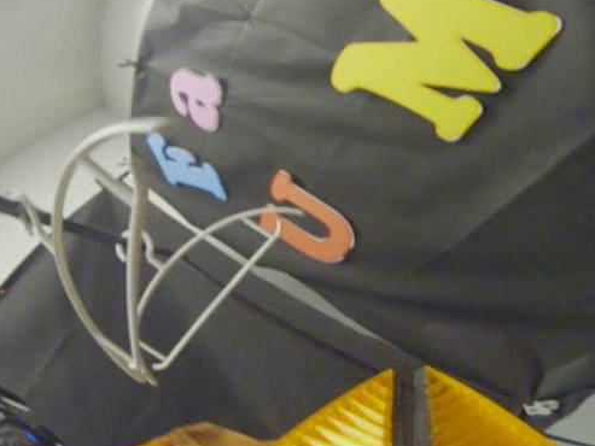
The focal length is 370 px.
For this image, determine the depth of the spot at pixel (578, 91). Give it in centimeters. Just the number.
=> 37.7
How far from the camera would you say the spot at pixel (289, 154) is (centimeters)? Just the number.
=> 84.7
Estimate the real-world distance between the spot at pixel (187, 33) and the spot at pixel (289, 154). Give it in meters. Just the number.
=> 0.477
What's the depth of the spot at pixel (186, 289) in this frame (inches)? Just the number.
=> 44.2
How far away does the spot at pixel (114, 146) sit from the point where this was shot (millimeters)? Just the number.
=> 1656
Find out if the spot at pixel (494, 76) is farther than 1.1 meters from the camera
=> nope
